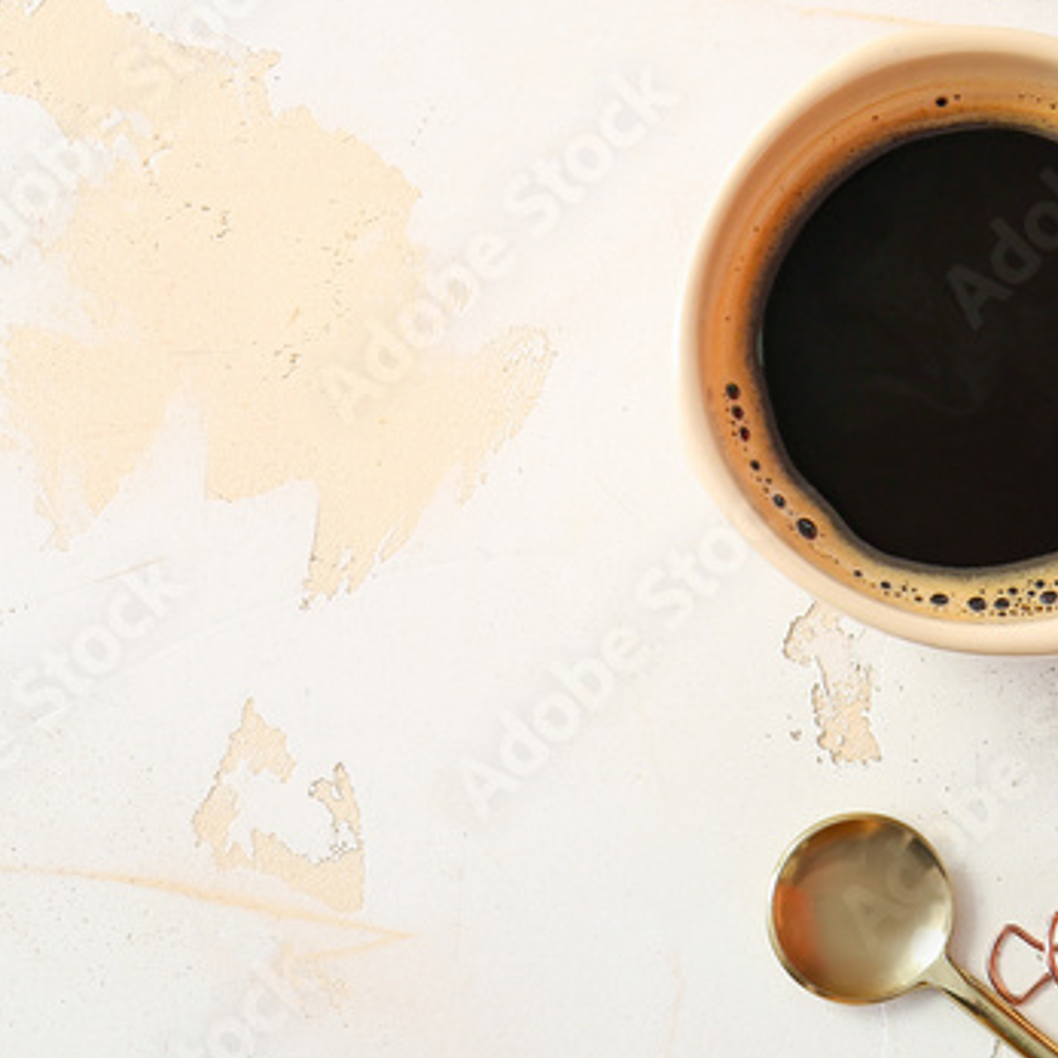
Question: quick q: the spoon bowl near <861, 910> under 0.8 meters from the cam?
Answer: yes

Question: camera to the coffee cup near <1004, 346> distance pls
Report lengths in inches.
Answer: 13.4

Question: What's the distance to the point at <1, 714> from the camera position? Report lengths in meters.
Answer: 0.384

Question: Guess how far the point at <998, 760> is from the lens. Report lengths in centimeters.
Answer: 37.9

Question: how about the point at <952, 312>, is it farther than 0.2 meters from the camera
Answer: yes

